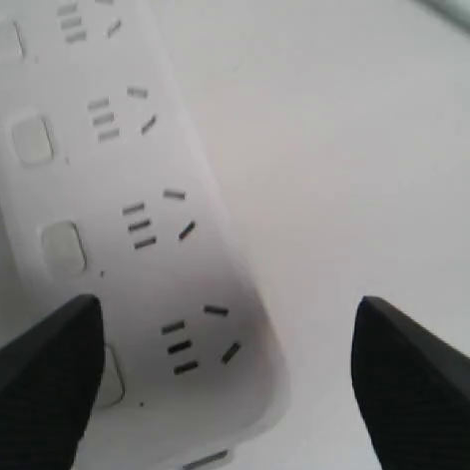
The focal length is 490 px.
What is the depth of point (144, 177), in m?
0.167
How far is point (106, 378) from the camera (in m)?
0.149
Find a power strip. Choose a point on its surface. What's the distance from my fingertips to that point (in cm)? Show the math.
Where the fingertips would meet: at (228, 358), depth ≈ 12.0 cm
Power strip: at (115, 215), depth ≈ 16.2 cm
Ahead = object depth − fingertip depth = 16.2 − 12.0 = 4.2 cm
Right of the fingertips ≈ -3.7 cm
Down from the fingertips ≈ -3.6 cm
Straight-line distance = √(ahead² + right² + down²) = √(4.2² + (-3.7)² + (-3.6)²) = 6.7 cm
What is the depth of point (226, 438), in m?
0.145
